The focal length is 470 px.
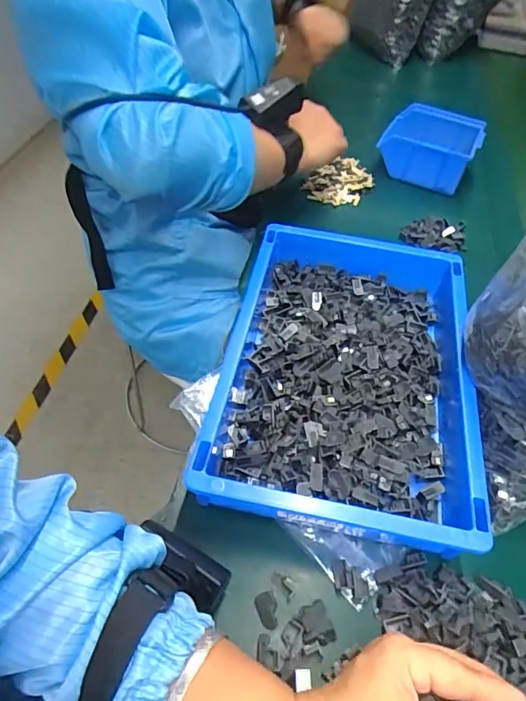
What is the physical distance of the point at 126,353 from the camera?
137.5 centimetres

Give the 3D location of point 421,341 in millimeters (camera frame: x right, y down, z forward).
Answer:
(158, -9, 464)

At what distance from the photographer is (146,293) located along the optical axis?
0.76 m

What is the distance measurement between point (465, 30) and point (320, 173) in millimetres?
608

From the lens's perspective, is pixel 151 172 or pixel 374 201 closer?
pixel 151 172

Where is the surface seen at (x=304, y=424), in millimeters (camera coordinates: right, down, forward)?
(36, 63, 399)

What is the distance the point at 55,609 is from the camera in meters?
0.24

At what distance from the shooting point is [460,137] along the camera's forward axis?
746 millimetres

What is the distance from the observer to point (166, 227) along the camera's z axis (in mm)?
700

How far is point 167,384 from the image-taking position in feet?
4.07

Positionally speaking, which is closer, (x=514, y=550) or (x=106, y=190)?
(x=514, y=550)

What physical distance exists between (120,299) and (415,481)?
1.877ft

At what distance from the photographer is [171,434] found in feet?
3.96

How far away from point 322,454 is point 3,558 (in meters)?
0.23

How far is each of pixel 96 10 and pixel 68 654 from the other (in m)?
0.49

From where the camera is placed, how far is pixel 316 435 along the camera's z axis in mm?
395

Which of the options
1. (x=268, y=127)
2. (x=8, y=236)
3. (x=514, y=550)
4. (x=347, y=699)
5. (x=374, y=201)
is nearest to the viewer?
(x=347, y=699)

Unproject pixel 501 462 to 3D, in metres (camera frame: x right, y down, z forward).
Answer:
(0.191, 0.089, 0.372)

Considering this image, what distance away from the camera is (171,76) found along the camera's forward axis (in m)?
0.41

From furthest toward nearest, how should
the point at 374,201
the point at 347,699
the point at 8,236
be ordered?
1. the point at 8,236
2. the point at 374,201
3. the point at 347,699

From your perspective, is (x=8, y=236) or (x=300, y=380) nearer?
(x=300, y=380)

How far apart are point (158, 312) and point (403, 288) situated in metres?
0.40

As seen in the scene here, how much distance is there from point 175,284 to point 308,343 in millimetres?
363
